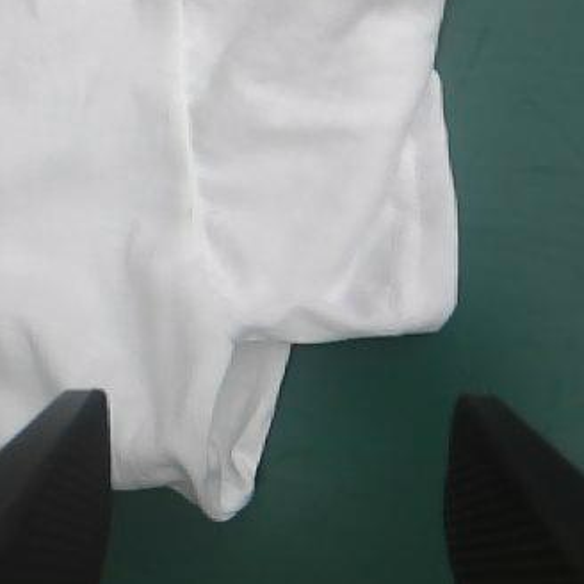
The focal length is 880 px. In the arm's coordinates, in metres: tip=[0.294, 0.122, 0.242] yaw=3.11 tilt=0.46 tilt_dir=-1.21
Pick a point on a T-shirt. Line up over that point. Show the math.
T-shirt: pixel (70, 113)
Where the gripper would land: (365, 357)
Gap right in the image ≈ -0.099 m
Gap up in the image ≈ 0.079 m
Image right, in the arm's axes = (cos(yaw), sin(yaw)) = (cos(3.11), sin(3.11)) = (-1.000, 0.032)
Image up, in the arm's axes = (-sin(yaw), cos(yaw)) = (-0.032, -1.000)
Move = gap right × image right + gap up × image up = -0.099 × (-1.000, 0.032) + 0.079 × (-0.032, -1.000) = (0.096, -0.082) m
New position = tip + move = (0.294, 0.122) + (0.096, -0.082) = (0.390, 0.040) m
Length of the move = √(0.096² + (-0.082)²) = 0.126 m
Lined up before moving (within 0.02 m)? 0.126 ≥ 0.02, so no
